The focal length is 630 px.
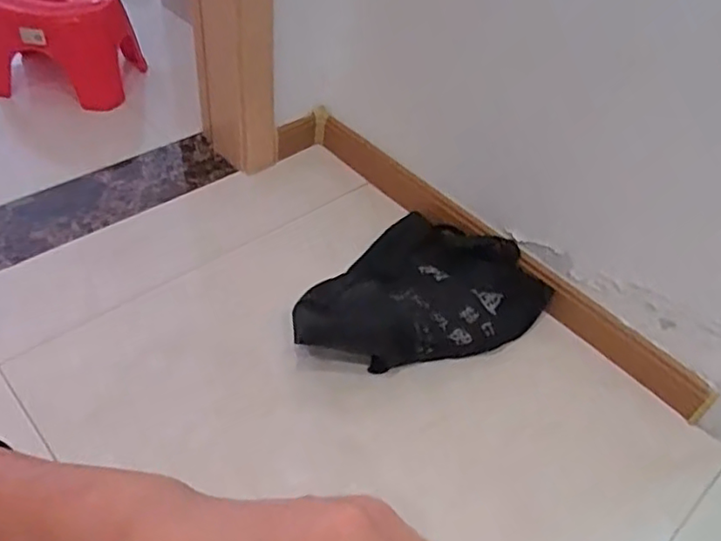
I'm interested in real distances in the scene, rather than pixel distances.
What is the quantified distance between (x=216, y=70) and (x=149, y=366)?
2.062ft

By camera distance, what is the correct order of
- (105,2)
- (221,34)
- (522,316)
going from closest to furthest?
(522,316) < (221,34) < (105,2)

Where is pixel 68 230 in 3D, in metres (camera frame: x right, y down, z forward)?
(-0.535, -0.073, 1.163)

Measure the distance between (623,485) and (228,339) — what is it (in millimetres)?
615

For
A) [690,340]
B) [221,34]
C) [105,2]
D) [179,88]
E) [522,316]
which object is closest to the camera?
[690,340]

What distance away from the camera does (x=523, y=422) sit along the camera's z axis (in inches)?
36.74

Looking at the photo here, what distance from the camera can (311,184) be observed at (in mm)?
1299

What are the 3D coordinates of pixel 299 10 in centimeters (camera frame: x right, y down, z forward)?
(-11.8, -50.1, 122.3)

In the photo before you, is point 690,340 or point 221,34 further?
point 221,34

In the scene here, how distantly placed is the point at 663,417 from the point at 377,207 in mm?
614

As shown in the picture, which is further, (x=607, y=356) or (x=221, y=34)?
(x=221, y=34)

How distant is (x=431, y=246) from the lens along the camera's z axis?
3.665 feet

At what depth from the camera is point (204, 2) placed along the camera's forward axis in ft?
3.81

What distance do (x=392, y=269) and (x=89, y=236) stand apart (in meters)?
0.55

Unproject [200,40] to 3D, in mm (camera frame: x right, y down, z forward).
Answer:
(-314, -453, 1251)

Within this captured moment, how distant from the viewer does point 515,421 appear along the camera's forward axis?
0.94 metres

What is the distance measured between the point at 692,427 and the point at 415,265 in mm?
489

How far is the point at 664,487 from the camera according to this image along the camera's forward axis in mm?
877

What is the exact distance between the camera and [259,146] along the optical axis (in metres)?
1.36

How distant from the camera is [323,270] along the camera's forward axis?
1.11 meters

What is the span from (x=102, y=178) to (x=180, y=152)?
168 mm

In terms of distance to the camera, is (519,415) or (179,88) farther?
(179,88)

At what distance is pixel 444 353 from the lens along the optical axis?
100.7cm
